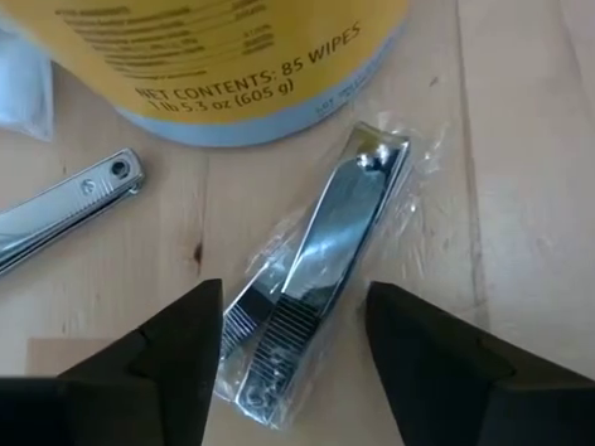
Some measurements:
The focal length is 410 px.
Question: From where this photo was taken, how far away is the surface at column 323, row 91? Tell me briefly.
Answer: Somewhere near 0.092 m.

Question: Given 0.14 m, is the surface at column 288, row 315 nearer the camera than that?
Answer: yes

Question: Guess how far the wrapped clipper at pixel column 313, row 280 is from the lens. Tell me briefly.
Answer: Looks like 0.100 m.

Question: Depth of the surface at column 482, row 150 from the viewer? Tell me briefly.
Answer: Around 0.100 m.

